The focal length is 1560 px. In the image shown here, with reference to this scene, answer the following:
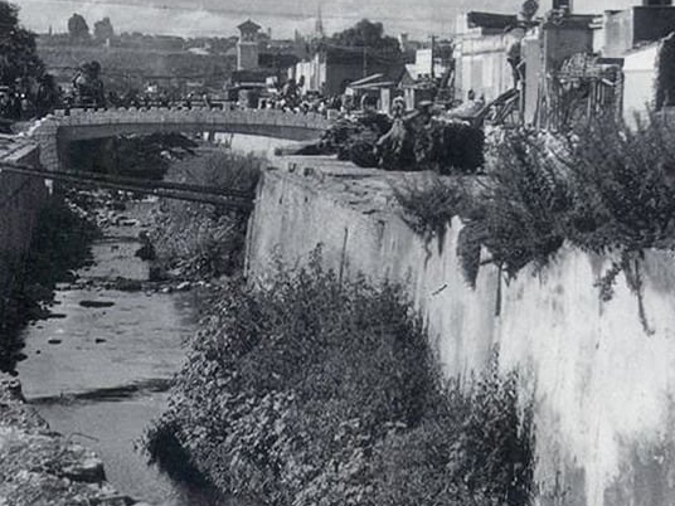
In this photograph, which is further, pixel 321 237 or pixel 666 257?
pixel 321 237

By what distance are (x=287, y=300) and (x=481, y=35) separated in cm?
4163

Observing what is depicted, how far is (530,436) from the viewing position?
13.0 meters

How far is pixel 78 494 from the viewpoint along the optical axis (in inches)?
339

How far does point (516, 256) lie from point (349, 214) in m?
7.72

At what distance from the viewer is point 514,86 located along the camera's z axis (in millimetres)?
49834

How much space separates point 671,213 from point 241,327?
25.8 ft

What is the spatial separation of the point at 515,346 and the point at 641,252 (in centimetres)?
262

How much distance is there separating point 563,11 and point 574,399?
37.5 metres

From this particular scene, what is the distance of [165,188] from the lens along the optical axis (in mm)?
27070

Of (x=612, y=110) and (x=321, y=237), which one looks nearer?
(x=612, y=110)

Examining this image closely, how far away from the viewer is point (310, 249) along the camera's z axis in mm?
23172

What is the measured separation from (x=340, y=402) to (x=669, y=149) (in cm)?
477

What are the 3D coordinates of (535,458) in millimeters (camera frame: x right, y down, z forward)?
(1616, 1670, 12816)

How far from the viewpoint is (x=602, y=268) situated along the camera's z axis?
38.3 ft

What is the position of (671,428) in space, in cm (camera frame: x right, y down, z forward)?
(222, 116, 1042)

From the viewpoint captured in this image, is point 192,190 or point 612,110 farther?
point 192,190

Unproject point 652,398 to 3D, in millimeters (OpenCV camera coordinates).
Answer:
(2162, 992, 10749)

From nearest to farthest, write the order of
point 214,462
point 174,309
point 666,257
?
1. point 666,257
2. point 214,462
3. point 174,309

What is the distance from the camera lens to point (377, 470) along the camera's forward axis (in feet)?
45.1

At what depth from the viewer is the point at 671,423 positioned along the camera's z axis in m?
10.4

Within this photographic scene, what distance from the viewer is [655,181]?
11324 mm

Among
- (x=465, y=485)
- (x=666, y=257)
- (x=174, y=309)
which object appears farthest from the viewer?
(x=174, y=309)
